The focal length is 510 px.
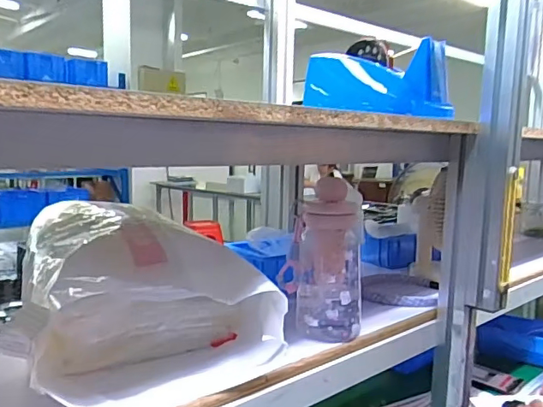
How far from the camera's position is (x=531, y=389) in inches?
36.34

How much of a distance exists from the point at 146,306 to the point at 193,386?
93mm

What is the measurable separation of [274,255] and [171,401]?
37.9 centimetres

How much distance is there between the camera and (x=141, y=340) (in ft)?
1.722

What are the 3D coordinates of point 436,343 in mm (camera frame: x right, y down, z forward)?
(225, 191, 689)

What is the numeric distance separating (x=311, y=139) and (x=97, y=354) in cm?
29.5

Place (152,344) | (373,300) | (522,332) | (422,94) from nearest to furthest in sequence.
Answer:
(152,344) → (422,94) → (373,300) → (522,332)

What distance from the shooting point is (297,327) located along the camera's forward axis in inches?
24.20

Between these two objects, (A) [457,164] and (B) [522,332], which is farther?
(B) [522,332]

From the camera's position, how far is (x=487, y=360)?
1068mm

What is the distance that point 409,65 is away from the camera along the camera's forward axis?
2.052 ft

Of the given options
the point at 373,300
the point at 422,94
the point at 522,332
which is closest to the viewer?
the point at 422,94

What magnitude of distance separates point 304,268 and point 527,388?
0.602 metres

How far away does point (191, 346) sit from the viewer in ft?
1.855

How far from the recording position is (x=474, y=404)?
885mm

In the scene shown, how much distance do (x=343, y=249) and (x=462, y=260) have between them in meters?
0.191

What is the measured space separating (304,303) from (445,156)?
0.914 ft

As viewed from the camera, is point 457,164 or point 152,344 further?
point 457,164

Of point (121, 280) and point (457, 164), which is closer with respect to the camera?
point (121, 280)

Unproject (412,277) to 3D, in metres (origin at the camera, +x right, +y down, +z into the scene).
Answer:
(0.231, 0.121, 0.828)

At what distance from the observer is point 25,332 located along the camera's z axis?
1.286 feet

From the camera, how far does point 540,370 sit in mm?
980

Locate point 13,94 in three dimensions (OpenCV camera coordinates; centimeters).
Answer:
(-14.8, -6.2, 28.9)
